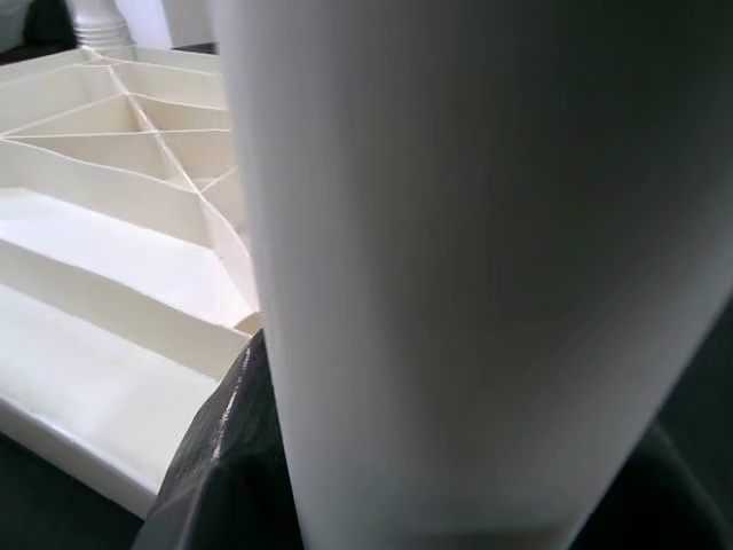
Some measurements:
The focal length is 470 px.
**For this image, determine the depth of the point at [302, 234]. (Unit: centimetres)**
I'd say 5.1cm.

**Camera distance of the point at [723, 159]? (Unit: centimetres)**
Approximately 4.2cm.

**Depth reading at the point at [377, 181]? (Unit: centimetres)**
Around 4.5cm.

